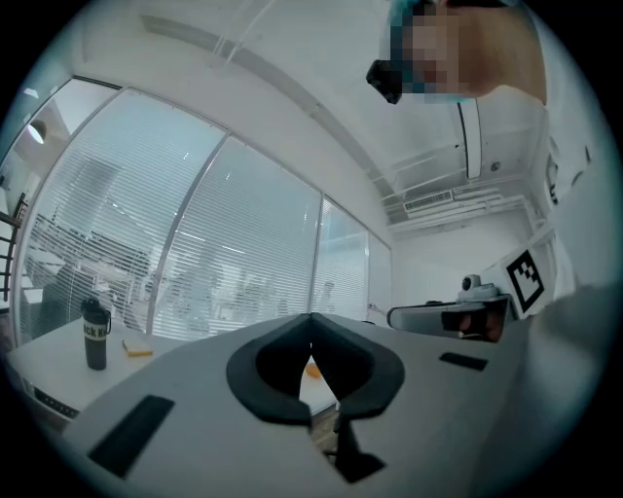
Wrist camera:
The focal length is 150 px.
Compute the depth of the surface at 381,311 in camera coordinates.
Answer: around 217.8 centimetres
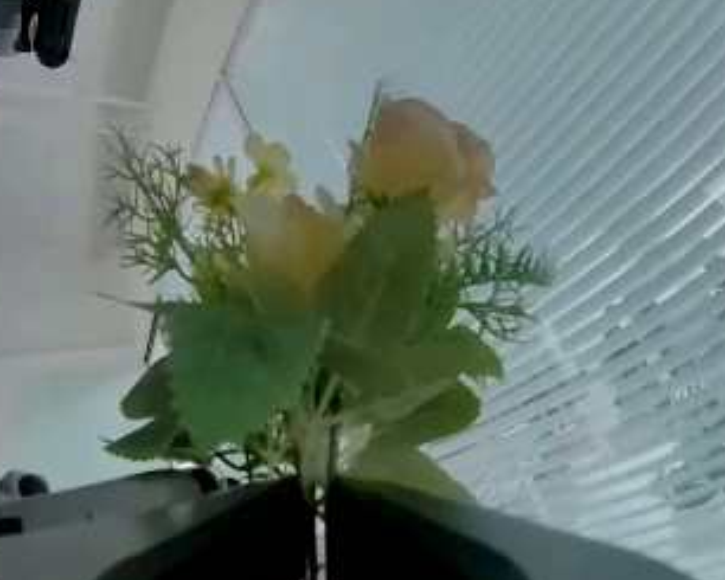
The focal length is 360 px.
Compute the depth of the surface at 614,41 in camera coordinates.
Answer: around 30.8 centimetres
